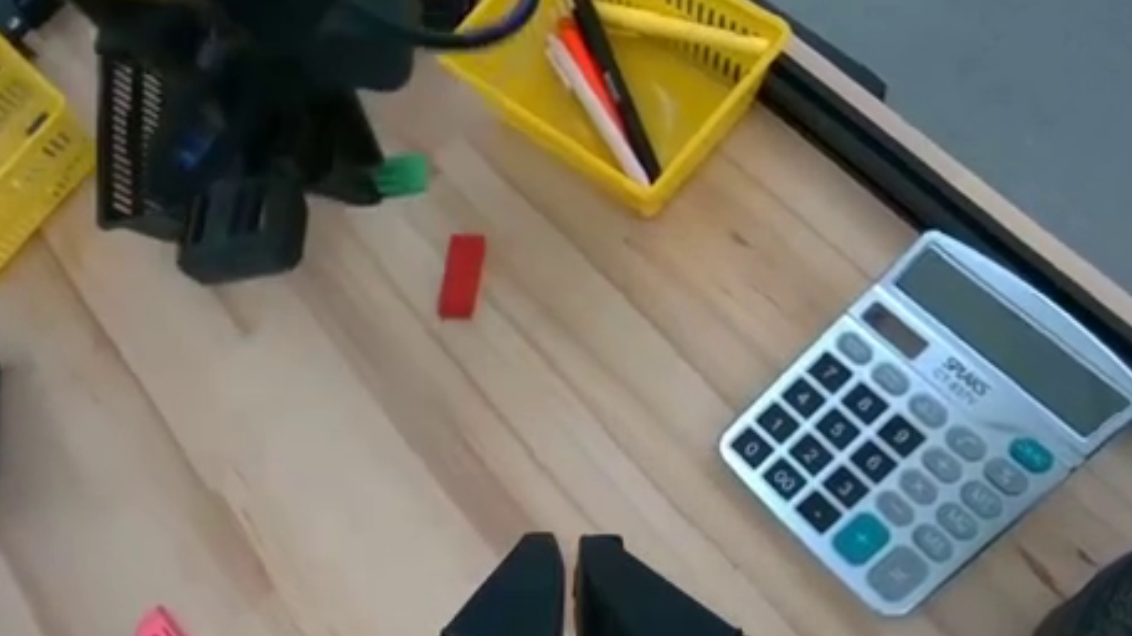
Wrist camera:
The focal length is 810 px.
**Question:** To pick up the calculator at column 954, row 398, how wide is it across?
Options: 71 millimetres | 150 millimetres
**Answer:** 150 millimetres

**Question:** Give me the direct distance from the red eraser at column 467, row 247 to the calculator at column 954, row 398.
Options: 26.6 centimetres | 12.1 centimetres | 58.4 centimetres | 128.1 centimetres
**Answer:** 26.6 centimetres

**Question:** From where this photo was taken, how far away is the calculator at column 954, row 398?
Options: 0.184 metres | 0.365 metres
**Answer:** 0.365 metres

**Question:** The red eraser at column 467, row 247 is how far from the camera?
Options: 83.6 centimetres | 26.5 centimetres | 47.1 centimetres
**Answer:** 47.1 centimetres

